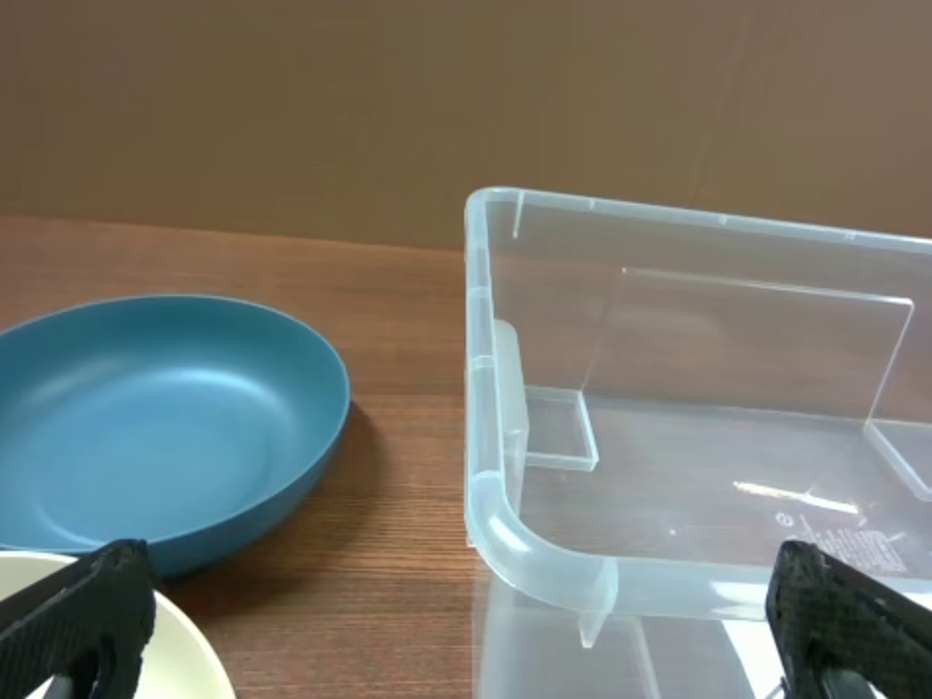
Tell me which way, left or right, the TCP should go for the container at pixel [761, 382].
Right
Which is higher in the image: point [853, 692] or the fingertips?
The fingertips
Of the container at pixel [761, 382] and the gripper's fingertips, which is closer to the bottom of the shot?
The gripper's fingertips
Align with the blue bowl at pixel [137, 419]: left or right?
Left
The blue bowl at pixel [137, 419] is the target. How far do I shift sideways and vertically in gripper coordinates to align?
0.186 m to the left, then 0.125 m down
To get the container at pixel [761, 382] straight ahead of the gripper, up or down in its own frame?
Down
